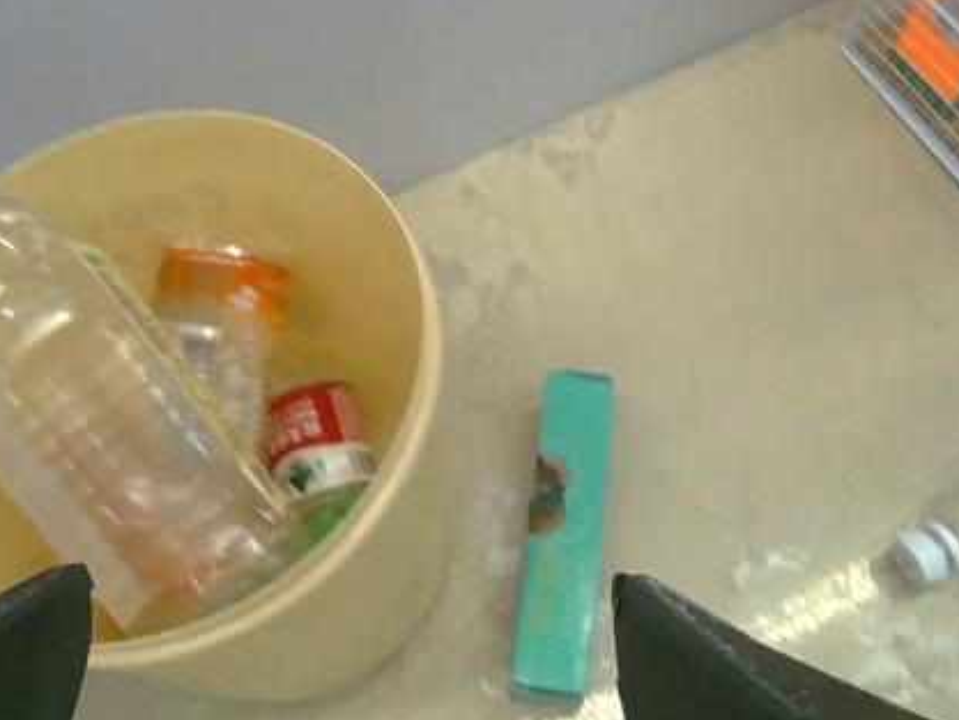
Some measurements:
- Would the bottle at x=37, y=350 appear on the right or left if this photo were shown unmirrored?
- Left.
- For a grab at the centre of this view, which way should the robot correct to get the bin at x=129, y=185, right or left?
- Left.
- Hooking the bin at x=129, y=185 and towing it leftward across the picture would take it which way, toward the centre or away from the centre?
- Away from the centre.
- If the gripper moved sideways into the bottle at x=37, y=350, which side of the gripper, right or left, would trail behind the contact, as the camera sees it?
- Right.
